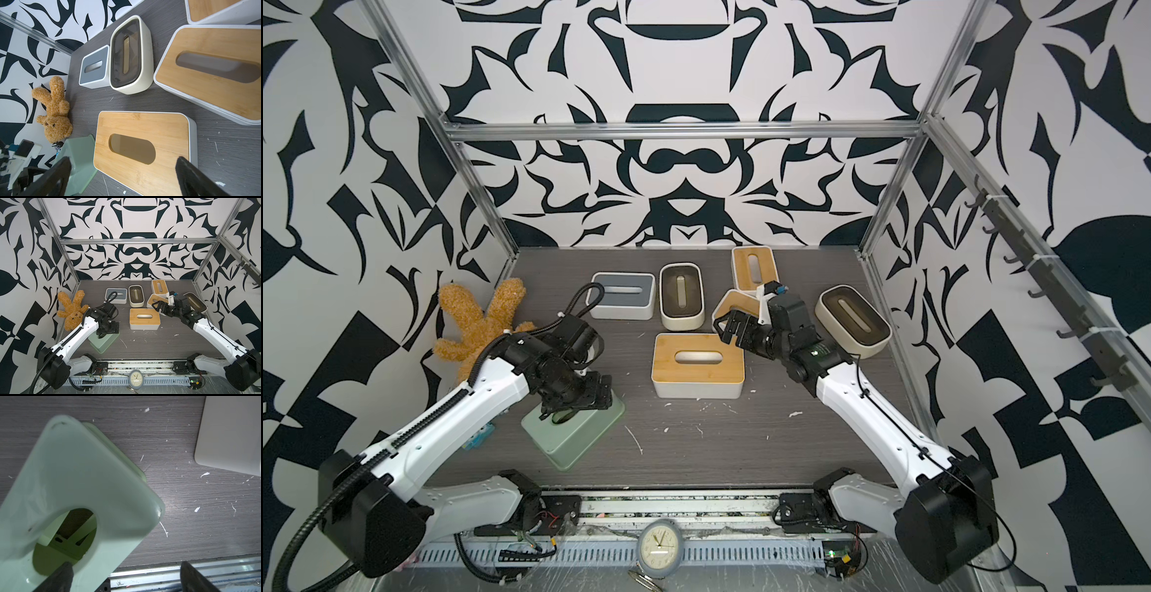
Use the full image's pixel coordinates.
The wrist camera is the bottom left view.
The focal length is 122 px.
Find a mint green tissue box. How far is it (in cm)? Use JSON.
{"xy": [77, 480], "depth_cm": 8.5}
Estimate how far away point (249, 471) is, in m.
0.117
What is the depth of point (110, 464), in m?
0.083
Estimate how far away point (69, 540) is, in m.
0.208
